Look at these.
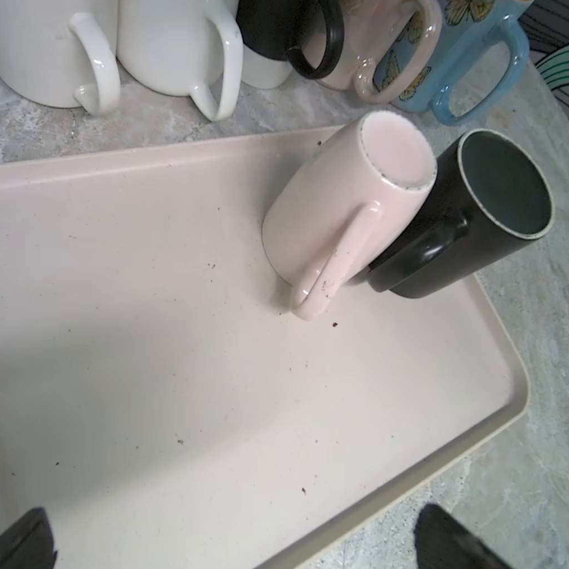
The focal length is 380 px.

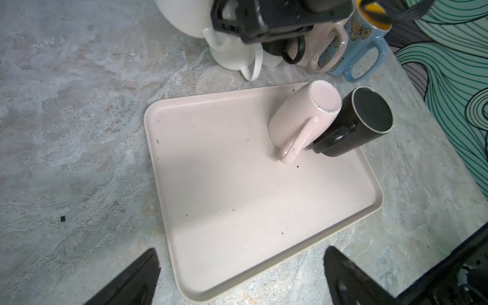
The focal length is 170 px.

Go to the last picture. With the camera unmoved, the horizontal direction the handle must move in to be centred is left.
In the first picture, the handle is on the left.
